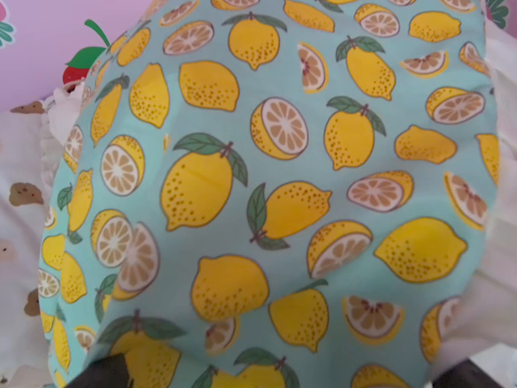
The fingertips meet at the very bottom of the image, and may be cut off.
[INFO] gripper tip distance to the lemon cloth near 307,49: 0.11 meters
